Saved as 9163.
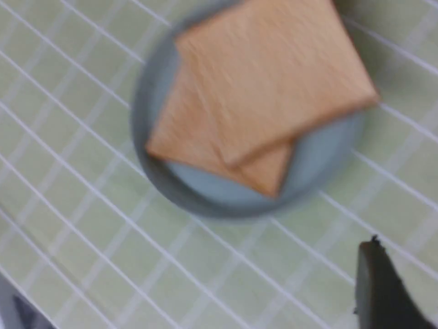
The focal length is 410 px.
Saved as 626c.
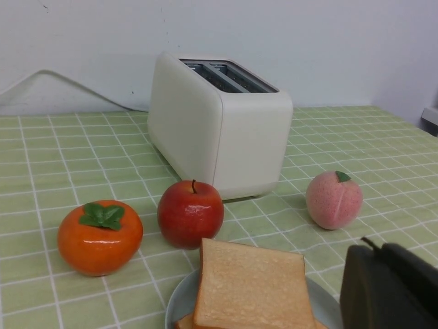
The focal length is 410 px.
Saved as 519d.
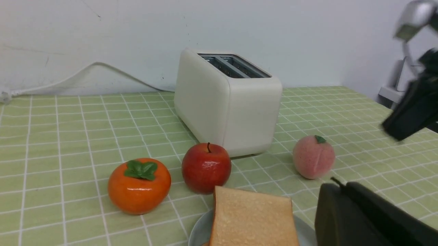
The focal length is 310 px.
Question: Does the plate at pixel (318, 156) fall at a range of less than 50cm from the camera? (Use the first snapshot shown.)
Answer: yep

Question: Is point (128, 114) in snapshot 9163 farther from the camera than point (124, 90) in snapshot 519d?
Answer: nope

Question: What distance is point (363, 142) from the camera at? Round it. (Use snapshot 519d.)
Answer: 76cm

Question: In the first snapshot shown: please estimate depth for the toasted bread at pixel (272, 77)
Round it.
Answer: 29cm

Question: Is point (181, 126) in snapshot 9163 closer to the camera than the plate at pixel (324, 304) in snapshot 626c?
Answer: yep

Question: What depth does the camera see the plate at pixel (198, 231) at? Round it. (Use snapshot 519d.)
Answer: 40cm

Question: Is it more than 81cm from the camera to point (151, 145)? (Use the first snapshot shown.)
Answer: nope

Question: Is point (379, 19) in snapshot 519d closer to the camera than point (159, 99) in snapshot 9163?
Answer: nope

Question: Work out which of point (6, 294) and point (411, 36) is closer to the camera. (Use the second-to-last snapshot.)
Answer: point (6, 294)

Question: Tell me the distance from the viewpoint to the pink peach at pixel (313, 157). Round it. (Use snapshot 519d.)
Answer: 54cm

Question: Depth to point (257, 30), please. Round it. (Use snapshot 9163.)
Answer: 30cm

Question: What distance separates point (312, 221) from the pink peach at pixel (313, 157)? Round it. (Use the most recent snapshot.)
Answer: 11cm

